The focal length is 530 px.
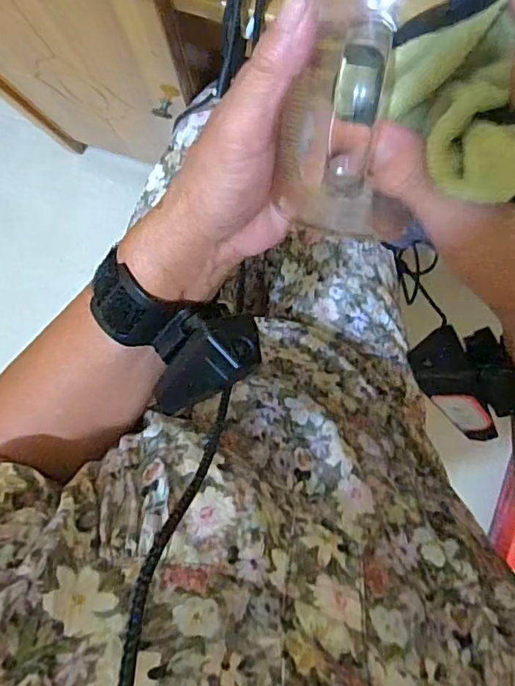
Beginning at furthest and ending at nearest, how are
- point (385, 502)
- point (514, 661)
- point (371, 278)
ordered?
point (371, 278), point (385, 502), point (514, 661)

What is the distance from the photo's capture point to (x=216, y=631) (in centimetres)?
23.9

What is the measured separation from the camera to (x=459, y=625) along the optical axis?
0.29 m

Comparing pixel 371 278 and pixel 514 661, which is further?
pixel 371 278

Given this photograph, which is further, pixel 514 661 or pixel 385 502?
pixel 385 502

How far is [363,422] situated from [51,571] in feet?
0.74

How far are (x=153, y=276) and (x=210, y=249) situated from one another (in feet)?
0.10

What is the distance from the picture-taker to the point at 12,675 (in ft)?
0.68

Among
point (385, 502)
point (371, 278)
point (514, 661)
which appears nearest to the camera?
point (514, 661)

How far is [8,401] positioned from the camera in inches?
12.90

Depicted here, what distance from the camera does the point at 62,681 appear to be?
0.21 m

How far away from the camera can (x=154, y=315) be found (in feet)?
0.92

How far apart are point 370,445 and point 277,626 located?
154 millimetres

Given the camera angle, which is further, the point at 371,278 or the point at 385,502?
the point at 371,278

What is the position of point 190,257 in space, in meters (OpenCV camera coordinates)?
(-0.034, -0.048, 0.262)

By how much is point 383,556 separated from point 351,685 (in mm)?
79

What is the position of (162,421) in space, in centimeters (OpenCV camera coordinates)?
(-5.6, 3.8, 32.6)

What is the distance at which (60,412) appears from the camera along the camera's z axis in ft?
1.03

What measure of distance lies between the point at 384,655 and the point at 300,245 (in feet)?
1.16

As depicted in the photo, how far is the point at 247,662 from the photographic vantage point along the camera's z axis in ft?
0.76

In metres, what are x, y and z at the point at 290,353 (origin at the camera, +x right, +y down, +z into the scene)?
(0.027, -0.001, 0.456)

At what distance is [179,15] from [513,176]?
302mm

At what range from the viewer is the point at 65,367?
306 millimetres
